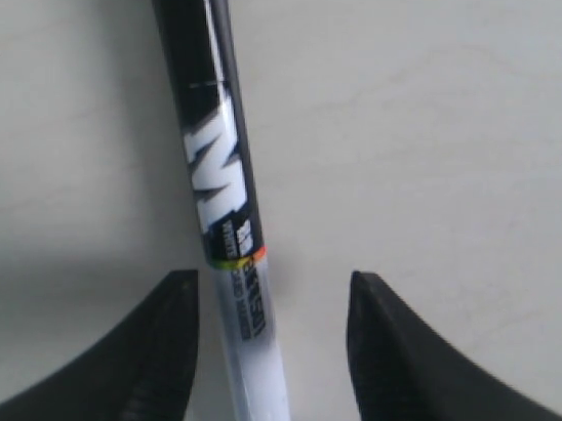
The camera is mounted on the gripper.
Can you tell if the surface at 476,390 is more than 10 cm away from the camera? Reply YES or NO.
NO
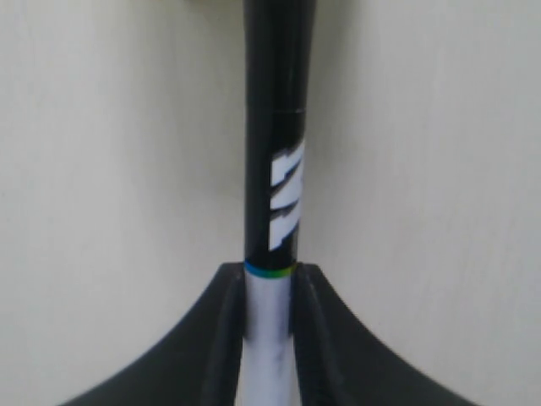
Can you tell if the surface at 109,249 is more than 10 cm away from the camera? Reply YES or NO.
YES
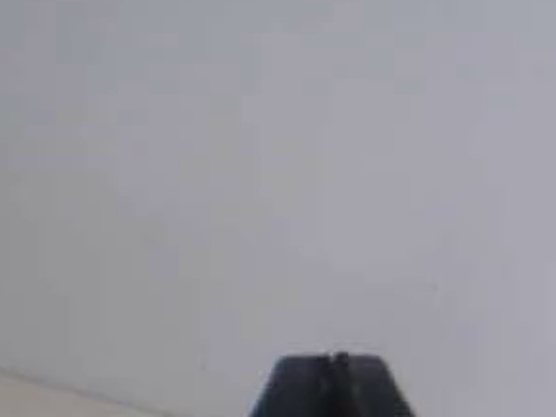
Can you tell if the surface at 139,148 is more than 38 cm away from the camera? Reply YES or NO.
YES
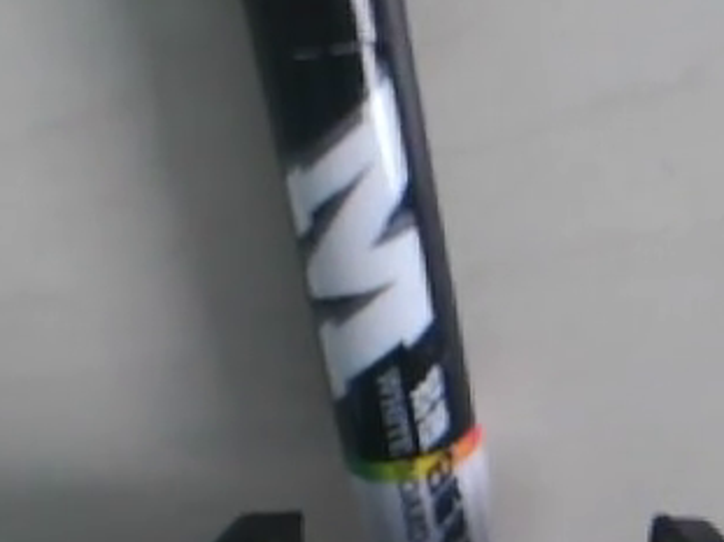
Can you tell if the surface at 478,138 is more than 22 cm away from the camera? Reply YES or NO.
NO
